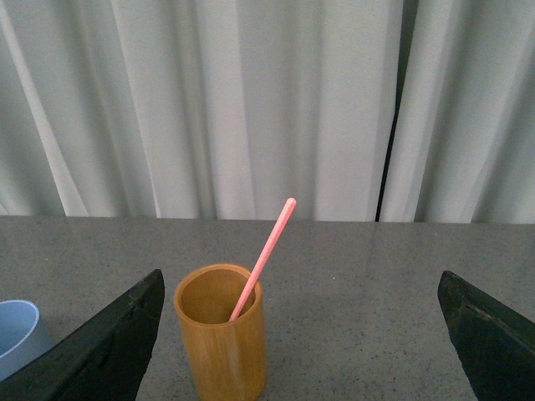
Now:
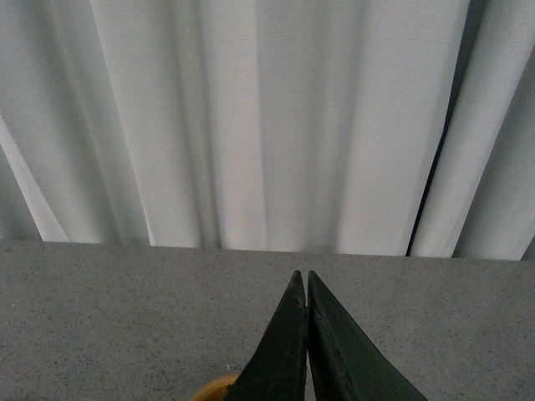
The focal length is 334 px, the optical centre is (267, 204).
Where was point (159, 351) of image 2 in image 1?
[165, 286]
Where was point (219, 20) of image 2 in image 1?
[210, 26]
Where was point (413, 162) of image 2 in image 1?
[369, 136]
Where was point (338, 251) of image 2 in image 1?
[316, 217]
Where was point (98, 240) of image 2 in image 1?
[112, 214]
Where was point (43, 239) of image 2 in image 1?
[67, 214]
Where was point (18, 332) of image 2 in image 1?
[52, 276]
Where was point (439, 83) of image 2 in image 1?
[381, 70]
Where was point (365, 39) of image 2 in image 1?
[323, 38]
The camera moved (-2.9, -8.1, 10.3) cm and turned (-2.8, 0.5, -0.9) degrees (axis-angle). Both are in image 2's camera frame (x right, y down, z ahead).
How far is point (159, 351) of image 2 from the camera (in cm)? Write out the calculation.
Same point in image 1: (165, 286)
Lens distortion: small
Corrected for the turn = (165, 286) rotated by (2.8, -0.5, 0.9) degrees = (162, 267)
Shift in y = 267 − 351 = -84 px
Pixels from centre = 267 − 204 = 63 px
Depth = (focal length × move down − pixels from centre × move ahead) / shift = (334 × (-8.1) − 63 × 10.3) / (-84) = (-2705.4 − 648.9) / (-84) = -3354.3 / (-84) = 39.9 cm
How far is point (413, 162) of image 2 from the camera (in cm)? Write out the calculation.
Same point in image 1: (369, 136)
Lens distortion: small
Corrected for the turn = (369, 136) rotated by (2.8, -0.5, 0.9) degrees = (368, 121)
Shift in x = 368 − 413 = -45 px
Pixels from centre = 368 − 267 = 101 px
Depth = (focal length × move right − pixels from centre × move ahead) / shift = (334 × (-2.9) − 101 × 10.3) / (-45) = (-968.6 − 1040.3) / (-45) = -2008.9 / (-45) = 44.6 cm
